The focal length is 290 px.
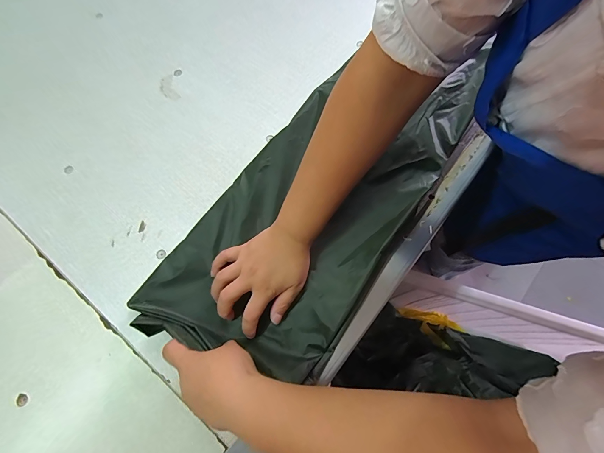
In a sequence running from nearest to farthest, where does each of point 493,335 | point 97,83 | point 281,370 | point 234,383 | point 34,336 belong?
point 234,383 < point 281,370 < point 34,336 < point 97,83 < point 493,335

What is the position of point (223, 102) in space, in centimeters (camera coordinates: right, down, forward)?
(-13.4, -21.2, 49.5)

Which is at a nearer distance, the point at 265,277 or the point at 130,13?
the point at 265,277

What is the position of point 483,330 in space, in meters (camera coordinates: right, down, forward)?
(0.674, 0.385, 1.074)

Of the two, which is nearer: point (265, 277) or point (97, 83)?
point (265, 277)

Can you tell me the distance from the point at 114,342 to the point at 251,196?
0.878 feet

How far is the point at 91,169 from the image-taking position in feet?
1.493

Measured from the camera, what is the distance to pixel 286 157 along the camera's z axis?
42.5cm

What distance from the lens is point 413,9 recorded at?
0.225m

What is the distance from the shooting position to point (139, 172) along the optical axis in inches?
17.91

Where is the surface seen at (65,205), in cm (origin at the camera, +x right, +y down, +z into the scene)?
(-36.0, -3.1, 44.1)

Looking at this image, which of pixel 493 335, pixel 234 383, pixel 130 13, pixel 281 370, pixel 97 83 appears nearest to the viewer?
pixel 234 383

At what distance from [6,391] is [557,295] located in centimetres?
166.5

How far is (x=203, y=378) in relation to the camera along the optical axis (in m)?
0.270

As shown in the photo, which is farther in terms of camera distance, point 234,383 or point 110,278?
point 110,278

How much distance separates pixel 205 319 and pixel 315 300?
0.147m

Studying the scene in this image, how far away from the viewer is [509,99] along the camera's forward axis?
236 mm

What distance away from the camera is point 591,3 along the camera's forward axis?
0.169m

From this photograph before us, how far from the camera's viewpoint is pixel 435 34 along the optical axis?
22.6 cm

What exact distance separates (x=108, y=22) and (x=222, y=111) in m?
0.299

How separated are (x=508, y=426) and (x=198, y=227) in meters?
0.384

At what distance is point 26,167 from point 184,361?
1.374 ft

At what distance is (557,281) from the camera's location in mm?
1220
